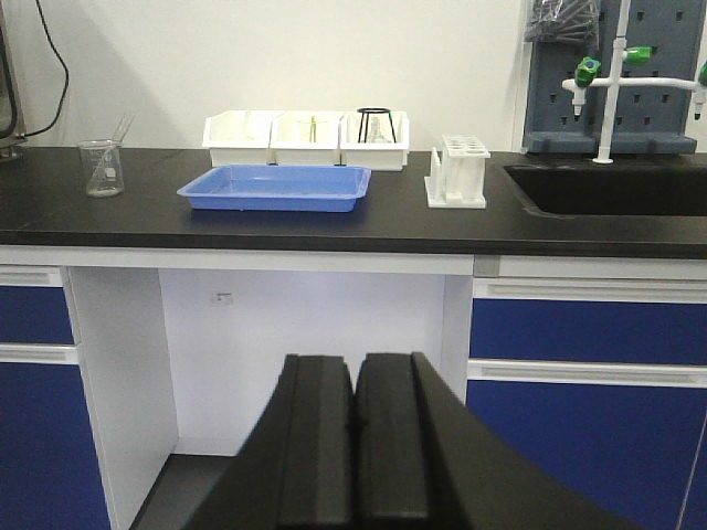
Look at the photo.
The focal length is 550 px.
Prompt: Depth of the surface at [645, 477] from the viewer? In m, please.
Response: Roughly 0.91m.

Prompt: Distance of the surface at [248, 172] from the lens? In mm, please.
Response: Roughly 1136mm.

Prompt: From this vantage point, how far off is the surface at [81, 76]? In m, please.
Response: Roughly 1.50m.

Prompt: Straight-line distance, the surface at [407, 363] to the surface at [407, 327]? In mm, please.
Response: Roughly 1164mm.

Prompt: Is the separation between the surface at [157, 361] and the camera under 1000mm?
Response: No.

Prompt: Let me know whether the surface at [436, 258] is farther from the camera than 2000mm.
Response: No.

